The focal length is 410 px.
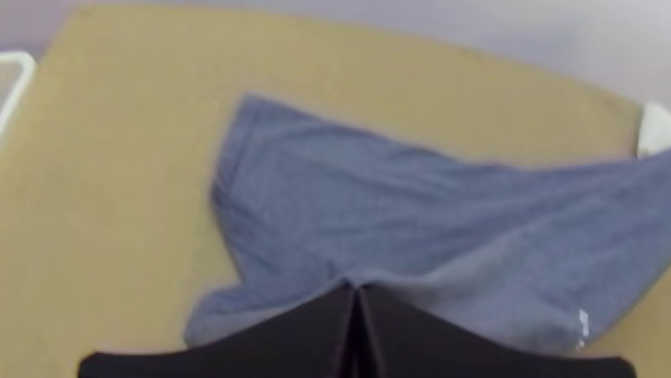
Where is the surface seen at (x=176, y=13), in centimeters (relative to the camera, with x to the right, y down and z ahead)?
(-22.0, -23.9, 49.4)

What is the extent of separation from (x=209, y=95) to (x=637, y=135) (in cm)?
71.5

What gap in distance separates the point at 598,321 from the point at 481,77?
37.3 centimetres

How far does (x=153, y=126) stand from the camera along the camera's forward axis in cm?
38.0

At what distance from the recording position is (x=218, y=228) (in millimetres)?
336

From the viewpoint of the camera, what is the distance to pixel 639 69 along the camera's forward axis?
2.421 feet

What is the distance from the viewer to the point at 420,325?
0.068 meters

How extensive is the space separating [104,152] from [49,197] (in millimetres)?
72

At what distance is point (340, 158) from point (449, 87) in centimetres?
21.8

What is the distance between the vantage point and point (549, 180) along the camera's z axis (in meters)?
0.429

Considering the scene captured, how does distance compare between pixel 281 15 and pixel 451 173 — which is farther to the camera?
pixel 281 15

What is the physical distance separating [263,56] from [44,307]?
0.365 meters

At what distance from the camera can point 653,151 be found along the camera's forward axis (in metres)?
0.527

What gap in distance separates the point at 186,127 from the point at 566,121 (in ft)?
1.736

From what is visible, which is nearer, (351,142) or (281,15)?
(351,142)

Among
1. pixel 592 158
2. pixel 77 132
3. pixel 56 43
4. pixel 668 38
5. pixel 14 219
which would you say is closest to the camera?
pixel 14 219

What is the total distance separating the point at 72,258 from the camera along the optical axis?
0.287m

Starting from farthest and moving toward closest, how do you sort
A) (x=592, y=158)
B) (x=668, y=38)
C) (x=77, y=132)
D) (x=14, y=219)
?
(x=668, y=38)
(x=592, y=158)
(x=77, y=132)
(x=14, y=219)

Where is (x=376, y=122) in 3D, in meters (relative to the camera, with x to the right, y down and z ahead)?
(0.045, -0.073, 0.447)

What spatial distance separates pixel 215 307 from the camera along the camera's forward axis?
0.971 ft

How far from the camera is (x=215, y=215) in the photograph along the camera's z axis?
0.342 meters

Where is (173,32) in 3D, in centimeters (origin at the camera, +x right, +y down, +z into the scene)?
(-20.9, -20.0, 46.9)
